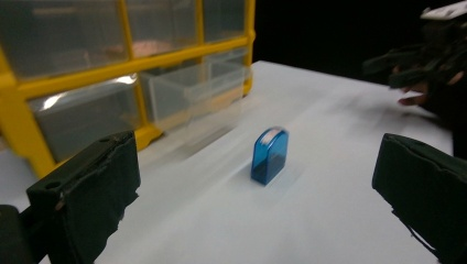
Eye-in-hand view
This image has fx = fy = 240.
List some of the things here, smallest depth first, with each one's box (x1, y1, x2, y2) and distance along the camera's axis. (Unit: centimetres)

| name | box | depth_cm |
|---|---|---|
| clear plastic drawer | [0, 0, 128, 79] | 22.8 |
| yellow drawer cabinet | [0, 0, 254, 178] | 25.7 |
| blue plastic sharpener | [251, 127, 289, 185] | 26.4 |
| clear plastic drawer | [29, 76, 140, 162] | 26.6 |
| clear plastic drawer | [143, 63, 248, 141] | 29.8 |
| clear plastic drawer | [127, 0, 197, 57] | 31.9 |
| clear plastic drawer | [203, 0, 246, 43] | 40.6 |

